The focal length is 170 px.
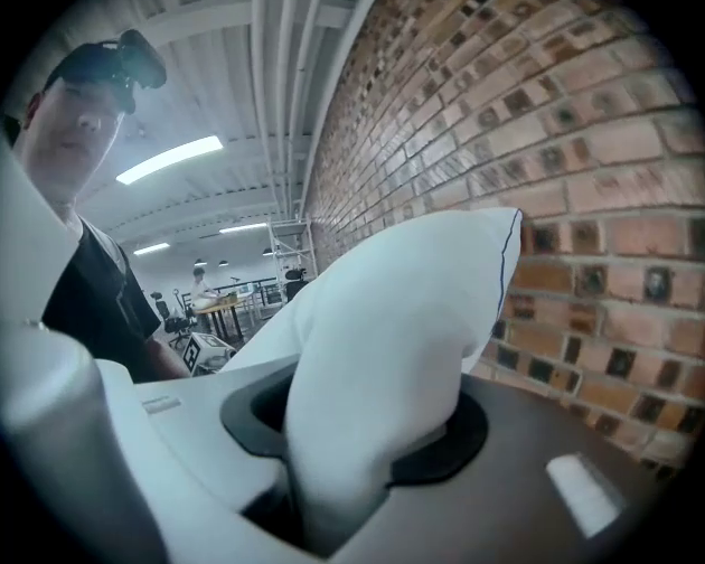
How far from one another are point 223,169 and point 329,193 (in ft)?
7.564

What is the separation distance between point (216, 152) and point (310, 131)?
125.9 cm

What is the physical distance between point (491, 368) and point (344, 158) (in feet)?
3.751

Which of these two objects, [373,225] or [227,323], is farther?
[227,323]

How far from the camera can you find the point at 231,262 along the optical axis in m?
3.890

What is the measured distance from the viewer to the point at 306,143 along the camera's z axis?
1.799 meters

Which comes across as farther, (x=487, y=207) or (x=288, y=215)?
(x=288, y=215)

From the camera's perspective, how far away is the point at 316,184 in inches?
66.61

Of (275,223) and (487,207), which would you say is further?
(275,223)

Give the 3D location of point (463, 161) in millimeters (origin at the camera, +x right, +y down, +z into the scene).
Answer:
(240, -258, 276)

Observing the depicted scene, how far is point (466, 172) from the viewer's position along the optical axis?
281 mm

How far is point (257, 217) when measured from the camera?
12.042ft

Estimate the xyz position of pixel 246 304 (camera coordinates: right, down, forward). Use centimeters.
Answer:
(-260.8, 58.0, 378.5)

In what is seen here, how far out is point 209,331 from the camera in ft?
9.420

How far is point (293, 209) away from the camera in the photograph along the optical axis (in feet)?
12.179

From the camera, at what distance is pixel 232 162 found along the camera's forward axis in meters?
1.615

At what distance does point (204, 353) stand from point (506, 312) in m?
0.563
